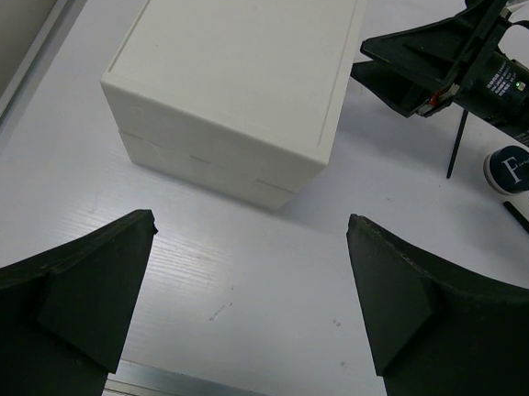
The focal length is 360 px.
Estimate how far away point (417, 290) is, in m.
0.082
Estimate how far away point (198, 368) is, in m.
0.346
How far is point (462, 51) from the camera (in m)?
0.308
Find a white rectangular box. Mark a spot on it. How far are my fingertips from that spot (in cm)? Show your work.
Where the fingertips would meet: pixel (247, 220), depth ≈ 14.9 cm
White rectangular box: pixel (224, 81), depth ≈ 26.0 cm
Forward = object depth − fingertip depth = 26.0 − 14.9 = 11.1 cm
Right of the fingertips ≈ -2.1 cm
Down from the fingertips ≈ -8.8 cm
Straight-line distance = √(forward² + right² + down²) = √(11.1² + (-2.1)² + (-8.8)²) = 14.3 cm
